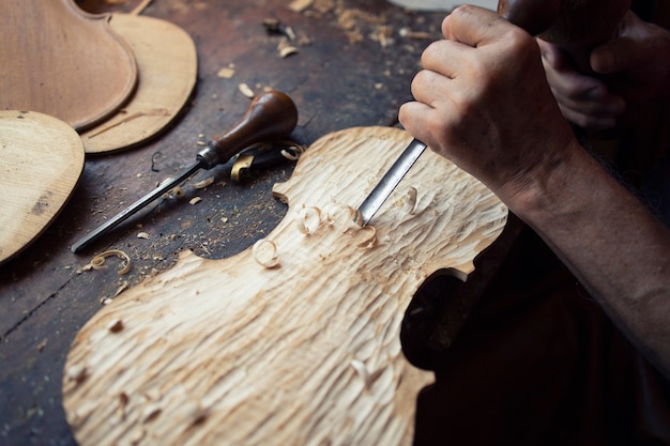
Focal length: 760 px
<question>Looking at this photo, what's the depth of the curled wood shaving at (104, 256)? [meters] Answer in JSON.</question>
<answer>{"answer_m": 0.541}</answer>
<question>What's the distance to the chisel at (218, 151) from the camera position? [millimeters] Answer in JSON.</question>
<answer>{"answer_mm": 589}</answer>
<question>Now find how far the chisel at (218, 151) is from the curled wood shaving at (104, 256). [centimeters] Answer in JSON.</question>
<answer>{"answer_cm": 11.8}</answer>
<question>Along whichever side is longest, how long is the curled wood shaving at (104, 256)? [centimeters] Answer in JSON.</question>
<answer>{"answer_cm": 3.3}</answer>
